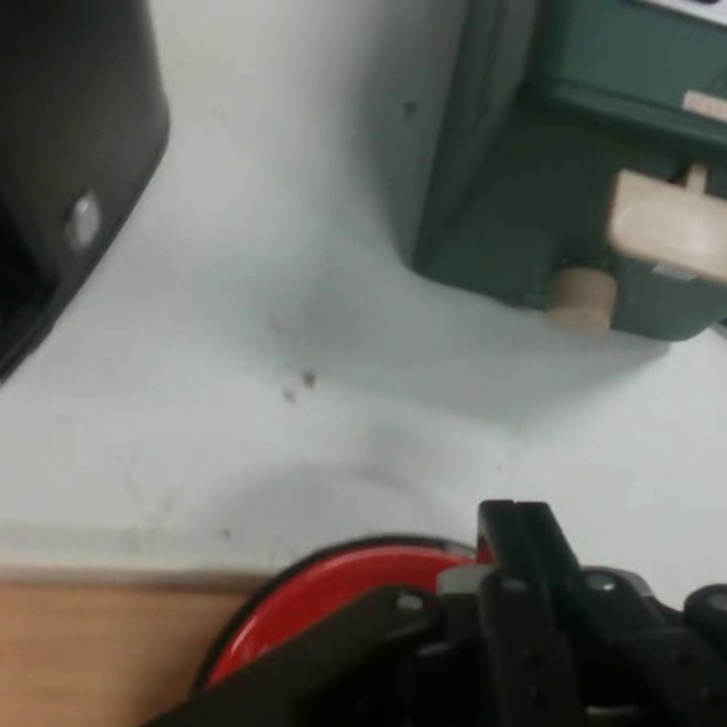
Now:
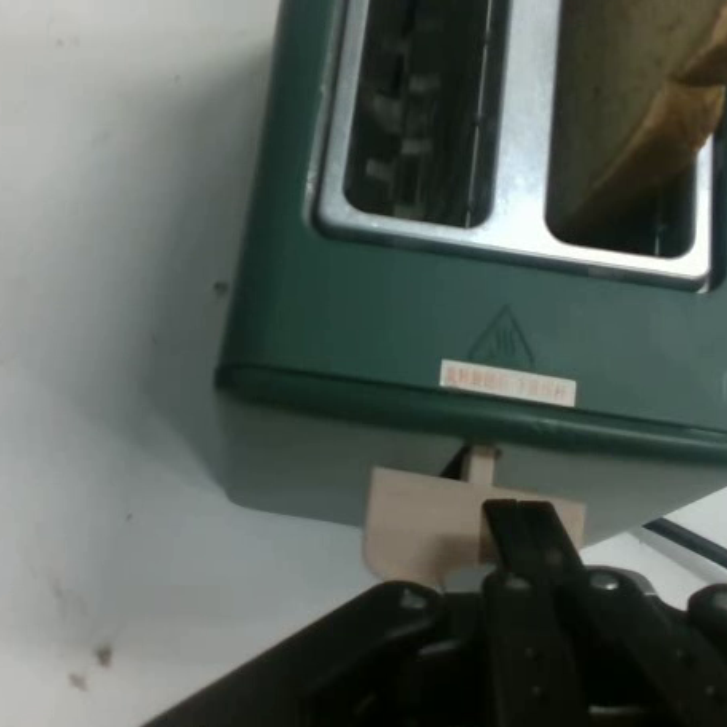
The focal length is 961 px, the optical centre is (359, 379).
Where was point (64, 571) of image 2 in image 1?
[280, 312]
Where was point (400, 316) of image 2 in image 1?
[658, 58]
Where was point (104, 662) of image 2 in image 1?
[309, 384]
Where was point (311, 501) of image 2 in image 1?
[498, 262]
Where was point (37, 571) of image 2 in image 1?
[259, 310]
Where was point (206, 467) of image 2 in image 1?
[392, 248]
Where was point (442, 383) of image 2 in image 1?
[685, 107]
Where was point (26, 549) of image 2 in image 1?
[250, 292]
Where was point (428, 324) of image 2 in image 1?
[677, 66]
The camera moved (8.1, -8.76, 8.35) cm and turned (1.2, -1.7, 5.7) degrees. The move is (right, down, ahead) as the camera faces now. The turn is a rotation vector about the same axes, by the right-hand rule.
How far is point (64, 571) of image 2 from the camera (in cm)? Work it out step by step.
Same point in image 1: (280, 312)
Lens distortion: small
Without the rotation = (280, 312) rotated by (-1.2, 1.7, -5.7) degrees = (303, 339)
Disparity in x = 303 − 64 = 239 px
Pixels from centre = 303 − 359 = -56 px
Depth = (focal length × move right − pixels from centre × move ahead) / disparity = (961 × 8.1 − (-56) × 8.35) / 239 = (7784.1 − (-467.6)) / 239 = 8251.7 / 239 = 34.5 cm
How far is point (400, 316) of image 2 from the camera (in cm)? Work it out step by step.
Same point in image 1: (658, 58)
Lens distortion: small
Without the rotation = (658, 58) rotated by (-1.2, 1.7, -5.7) degrees = (655, 48)
Disparity in y = 48 − 316 = -268 px
Pixels from centre = 48 − 379 = -331 px
Depth = (focal length × move down − pixels from centre × move ahead) / disparity = (961 × (-8.76) − (-331) × 8.35) / (-268) = (-8418.36 − (-2763.85)) / (-268) = -5654.51 / (-268) = 21.1 cm
